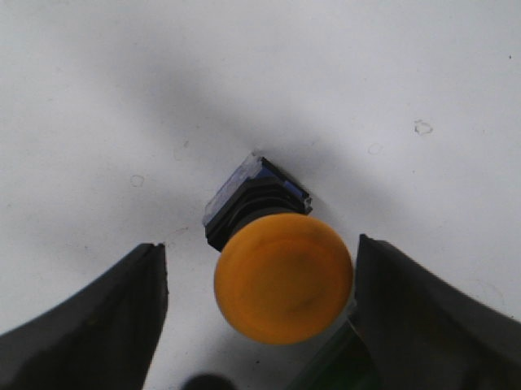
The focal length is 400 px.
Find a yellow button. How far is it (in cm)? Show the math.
Location: (282, 282)
Edges: (215, 279), (352, 279)
Span in the image = 352 − 215 = 137 px
True span ≈ 3.8 cm
Distance from the camera = focal length × true span ÷ span in the image = 400 × 3.8 ÷ 137 = 11.1 cm
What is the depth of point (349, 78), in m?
0.17
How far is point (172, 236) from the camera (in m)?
0.18
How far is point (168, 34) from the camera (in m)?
0.16
